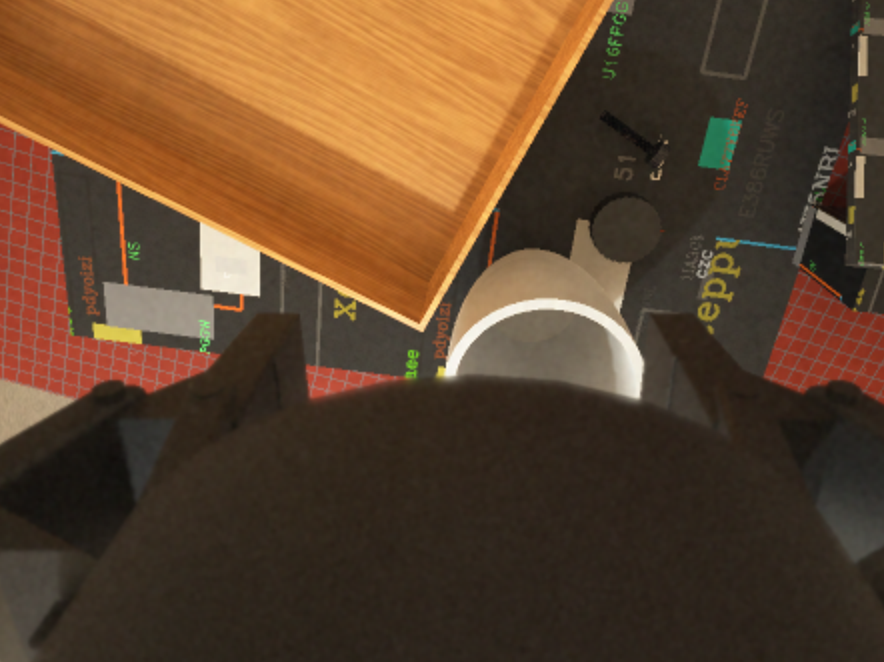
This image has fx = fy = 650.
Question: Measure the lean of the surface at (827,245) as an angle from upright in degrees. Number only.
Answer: 0

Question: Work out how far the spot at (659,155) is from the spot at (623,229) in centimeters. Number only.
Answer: 4.6

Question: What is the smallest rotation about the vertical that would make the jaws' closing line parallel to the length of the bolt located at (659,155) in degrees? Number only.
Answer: 35

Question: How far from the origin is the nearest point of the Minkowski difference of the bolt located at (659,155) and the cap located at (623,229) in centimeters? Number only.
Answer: 1.7

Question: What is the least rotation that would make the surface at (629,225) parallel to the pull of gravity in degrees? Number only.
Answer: 90

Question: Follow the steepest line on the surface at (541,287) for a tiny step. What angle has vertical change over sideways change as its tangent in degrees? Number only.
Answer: 89

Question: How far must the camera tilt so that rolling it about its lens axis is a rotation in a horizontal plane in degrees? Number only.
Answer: 26

